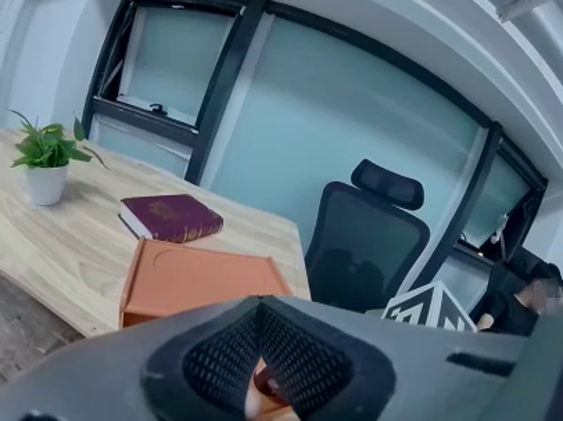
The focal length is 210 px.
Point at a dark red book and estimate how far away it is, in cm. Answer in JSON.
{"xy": [172, 215], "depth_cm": 48.7}
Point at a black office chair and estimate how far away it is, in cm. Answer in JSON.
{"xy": [365, 245], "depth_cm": 84.1}
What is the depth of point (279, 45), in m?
1.03
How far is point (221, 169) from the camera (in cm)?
124.9
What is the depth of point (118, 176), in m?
0.67
